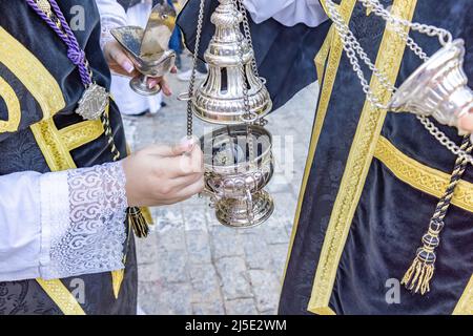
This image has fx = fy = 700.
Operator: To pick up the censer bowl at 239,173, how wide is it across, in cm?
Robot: 8.7 cm, roughly.
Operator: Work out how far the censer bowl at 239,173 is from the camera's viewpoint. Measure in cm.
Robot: The censer bowl at 239,173 sits about 85.4 cm away.
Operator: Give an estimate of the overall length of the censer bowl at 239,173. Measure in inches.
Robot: Best guess, 5.1 in.
